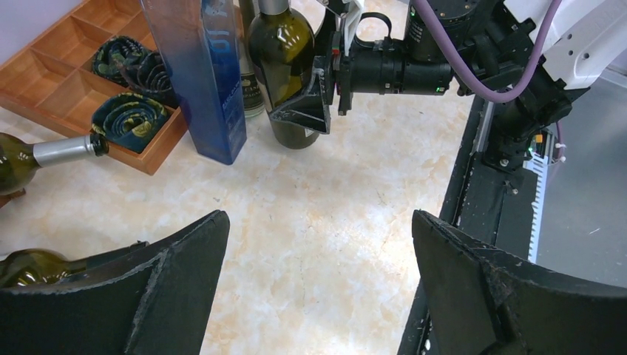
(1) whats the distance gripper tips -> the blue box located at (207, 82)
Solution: Around 24 cm to the blue box located at (207, 82).
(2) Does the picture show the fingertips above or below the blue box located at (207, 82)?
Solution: In the picture, the fingertips are below the blue box located at (207, 82).
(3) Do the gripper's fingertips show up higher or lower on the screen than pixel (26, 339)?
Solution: In the image, the gripper's fingertips appear higher than pixel (26, 339).
